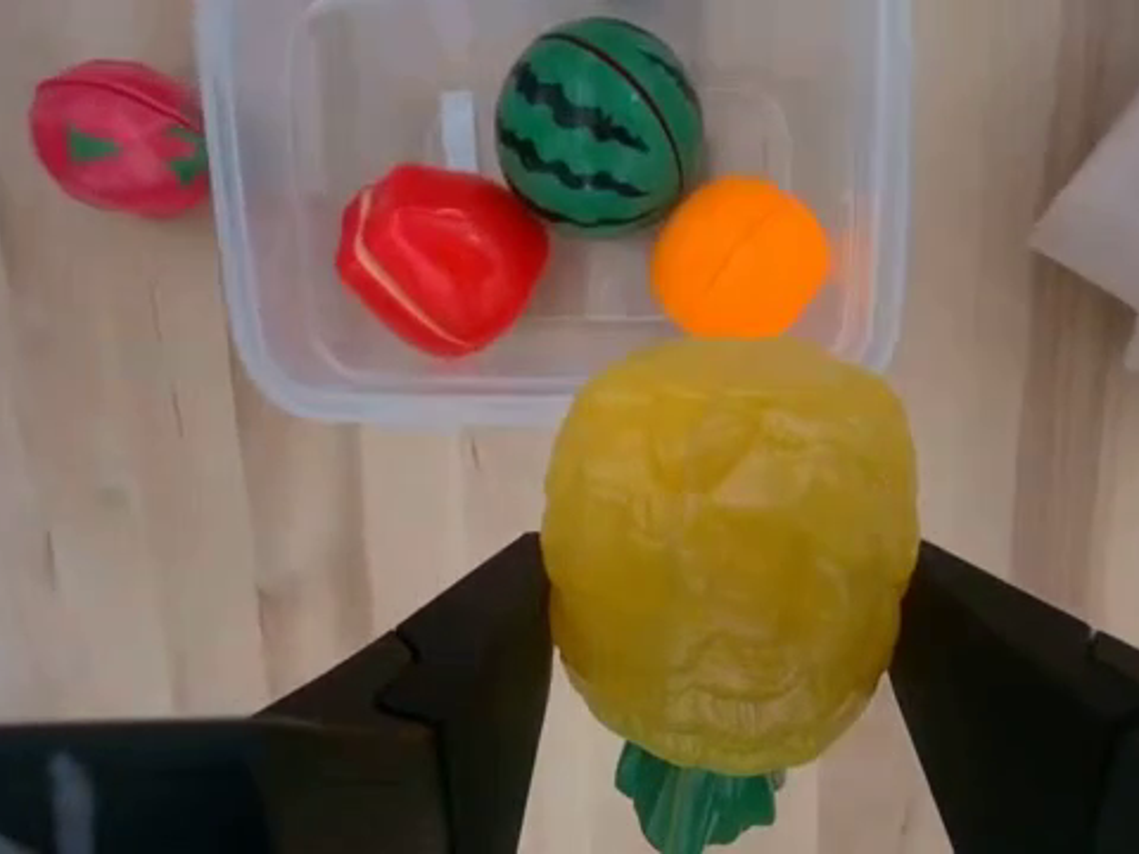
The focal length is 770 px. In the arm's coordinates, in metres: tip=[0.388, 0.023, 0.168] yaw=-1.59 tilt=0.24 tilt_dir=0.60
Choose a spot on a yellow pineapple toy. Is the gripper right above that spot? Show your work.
Yellow pineapple toy: at (732, 553)
Spot straight below the gripper: (731, 564)
Error right in the image ≈ 0.001 m
Error up in the image ≈ 0.010 m
Image right, in the arm's axes = (cos(yaw), sin(yaw)) = (cos(-1.59), sin(-1.59)) = (-0.019, -1.000)
Image up, in the arm's axes = (-sin(yaw), cos(yaw)) = (1.000, -0.019)
Move = error right × image right + error up × image up = 0.001 × (-0.019, -1.000) + 0.010 × (1.000, -0.019) = (0.010, -0.001) m
New position = tip + move = (0.388, 0.023) + (0.010, -0.001) = (0.398, 0.022) m
Length of the move = √(0.010² + (-0.001)²) = 0.010 m
Lined up (within 0.02 m)? 0.010 < 0.02, so yes
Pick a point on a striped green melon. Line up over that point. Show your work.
Striped green melon: at (596, 124)
Spot straight below the gripper: (731, 564)
Error right in the image ≈ -0.041 m
Error up in the image ≈ 0.082 m
Image right, in the arm's axes = (cos(yaw), sin(yaw)) = (cos(-1.59), sin(-1.59)) = (-0.019, -1.000)
Image up, in the arm's axes = (-sin(yaw), cos(yaw)) = (1.000, -0.019)
Move = error right × image right + error up × image up = -0.041 × (-0.019, -1.000) + 0.082 × (1.000, -0.019) = (0.083, 0.039) m
New position = tip + move = (0.388, 0.023) + (0.083, 0.039) = (0.471, 0.062) m
Length of the move = √(0.083² + 0.039²) = 0.092 m
Lined up already (within 0.02 m)? 0.092 ≥ 0.02, so no
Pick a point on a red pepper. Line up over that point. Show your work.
Red pepper: at (440, 257)
Spot straight below the gripper: (731, 564)
Error right in the image ≈ -0.089 m
Error up in the image ≈ 0.049 m
Image right, in the arm's axes = (cos(yaw), sin(yaw)) = (cos(-1.59), sin(-1.59)) = (-0.019, -1.000)
Image up, in the arm's axes = (-sin(yaw), cos(yaw)) = (1.000, -0.019)
Move = error right × image right + error up × image up = -0.089 × (-0.019, -1.000) + 0.049 × (1.000, -0.019) = (0.051, 0.088) m
New position = tip + move = (0.388, 0.023) + (0.051, 0.088) = (0.439, 0.111) m
Length of the move = √(0.051² + 0.088²) = 0.102 m
Lined up already (within 0.02 m)? 0.102 ≥ 0.02, so no
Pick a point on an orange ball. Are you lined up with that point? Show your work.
Orange ball: at (739, 257)
Spot straight below the gripper: (731, 564)
Error right in the image ≈ -0.004 m
Error up in the image ≈ 0.050 m
Image right, in the arm's axes = (cos(yaw), sin(yaw)) = (cos(-1.59), sin(-1.59)) = (-0.019, -1.000)
Image up, in the arm's axes = (-sin(yaw), cos(yaw)) = (1.000, -0.019)
Move = error right × image right + error up × image up = -0.004 × (-0.019, -1.000) + 0.050 × (1.000, -0.019) = (0.050, 0.003) m
New position = tip + move = (0.388, 0.023) + (0.050, 0.003) = (0.438, 0.026) m
Length of the move = √(0.050² + 0.003²) = 0.050 m
Lined up (within 0.02 m)? 0.050 ≥ 0.02, so no
